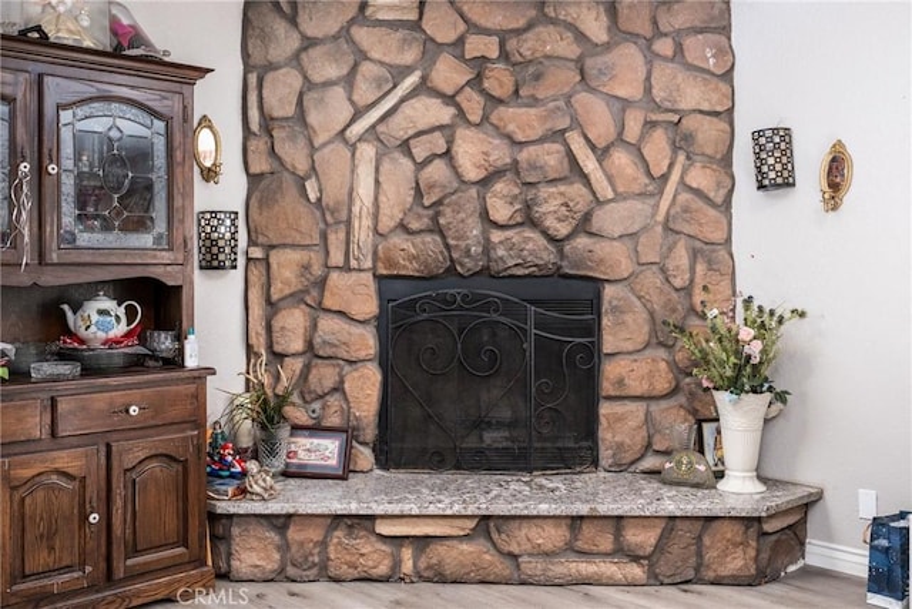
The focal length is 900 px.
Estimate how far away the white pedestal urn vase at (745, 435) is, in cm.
340.2
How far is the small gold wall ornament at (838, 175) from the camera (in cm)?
343.9
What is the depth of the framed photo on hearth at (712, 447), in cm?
366.8
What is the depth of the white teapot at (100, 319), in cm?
308.8
